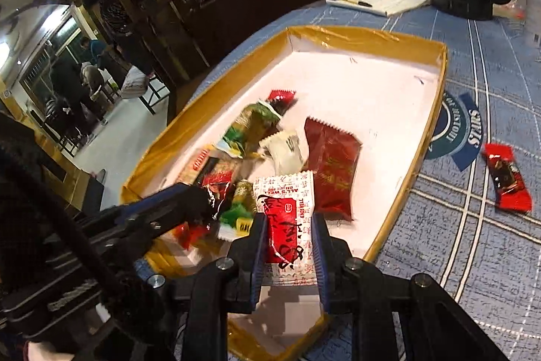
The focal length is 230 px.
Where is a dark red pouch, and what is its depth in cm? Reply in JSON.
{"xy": [332, 169], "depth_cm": 14.5}
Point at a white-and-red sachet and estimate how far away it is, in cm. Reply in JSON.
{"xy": [287, 217], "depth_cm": 12.4}
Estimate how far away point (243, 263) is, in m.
0.080
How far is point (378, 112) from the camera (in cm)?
20.0
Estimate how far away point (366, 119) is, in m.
0.199
